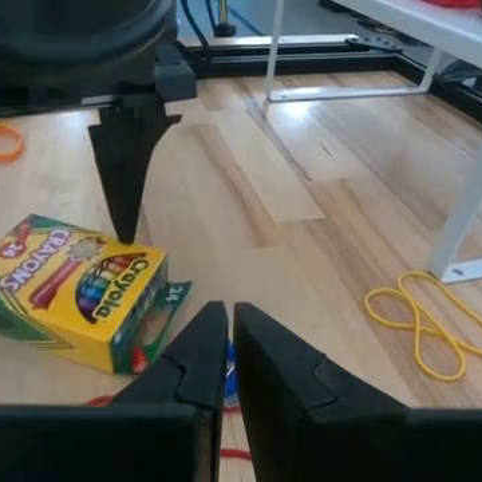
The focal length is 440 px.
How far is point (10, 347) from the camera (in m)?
0.231
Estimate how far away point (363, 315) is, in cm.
25.6
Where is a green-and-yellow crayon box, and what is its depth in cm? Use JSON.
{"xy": [81, 281], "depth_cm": 23.3}
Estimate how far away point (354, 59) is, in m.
0.588
